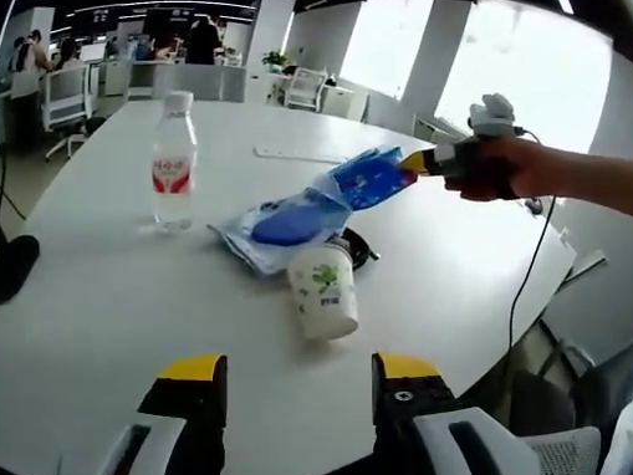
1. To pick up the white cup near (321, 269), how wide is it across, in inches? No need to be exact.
Around 2 inches, I'd say.
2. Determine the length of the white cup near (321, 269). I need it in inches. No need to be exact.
It's about 4 inches long.
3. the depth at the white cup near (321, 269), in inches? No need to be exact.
Roughly 10 inches.
